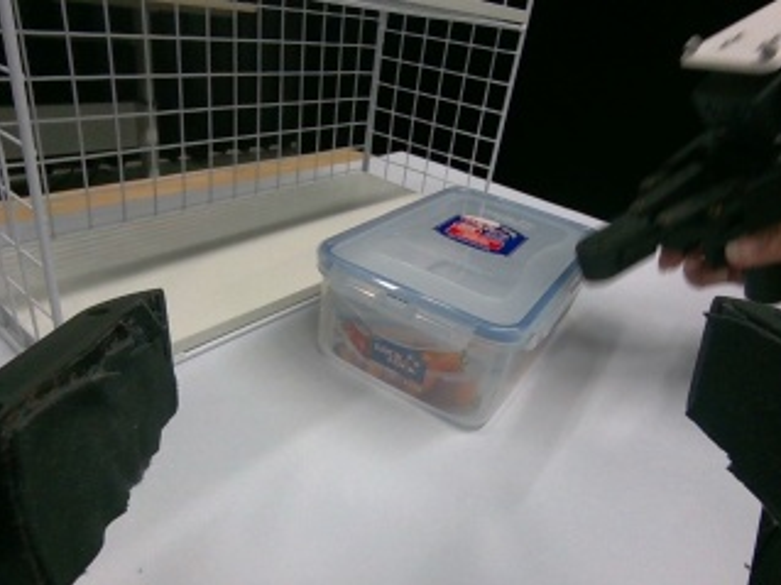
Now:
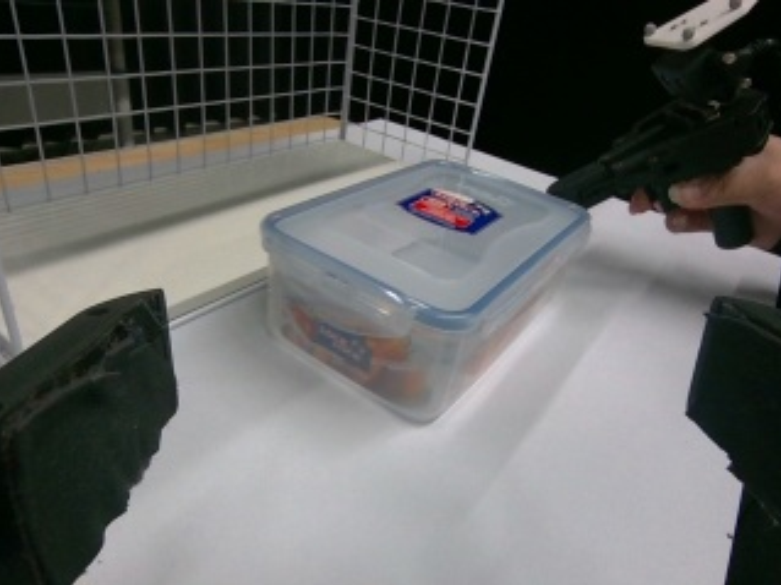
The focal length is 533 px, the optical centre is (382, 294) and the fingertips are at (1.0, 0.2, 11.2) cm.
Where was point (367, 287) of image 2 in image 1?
[428, 306]
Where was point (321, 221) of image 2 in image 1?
[371, 246]
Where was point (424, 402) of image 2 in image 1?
[474, 410]
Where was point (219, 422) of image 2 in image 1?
[271, 428]
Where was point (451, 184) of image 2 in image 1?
[474, 210]
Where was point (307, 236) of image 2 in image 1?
[361, 260]
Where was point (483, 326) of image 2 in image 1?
[531, 339]
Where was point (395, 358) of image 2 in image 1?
[450, 370]
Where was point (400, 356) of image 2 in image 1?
[455, 367]
